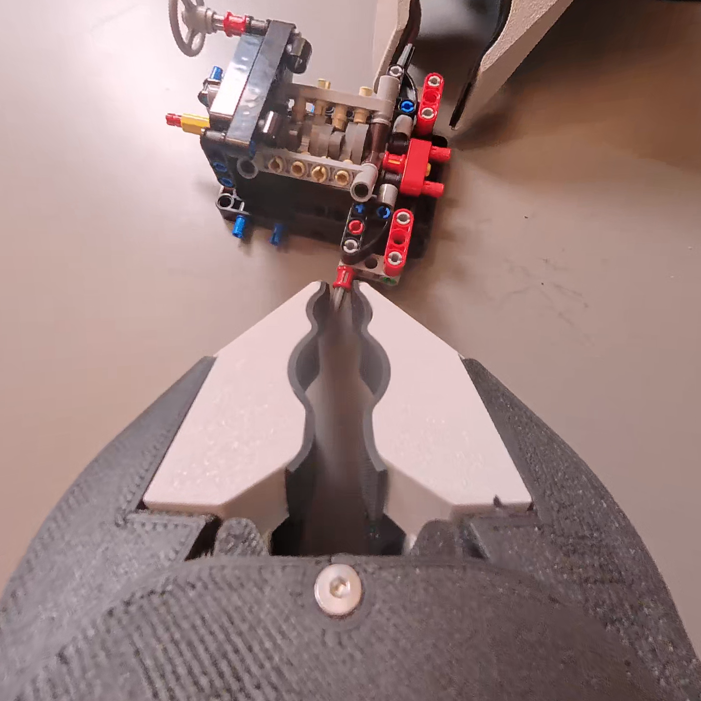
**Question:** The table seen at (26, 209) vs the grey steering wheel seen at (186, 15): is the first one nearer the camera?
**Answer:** No

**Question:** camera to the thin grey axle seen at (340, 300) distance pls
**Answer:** 15.7 centimetres

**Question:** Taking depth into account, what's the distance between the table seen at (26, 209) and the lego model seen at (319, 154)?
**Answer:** 12.6 centimetres

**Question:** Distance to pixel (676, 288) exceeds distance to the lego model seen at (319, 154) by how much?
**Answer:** 2.7 centimetres

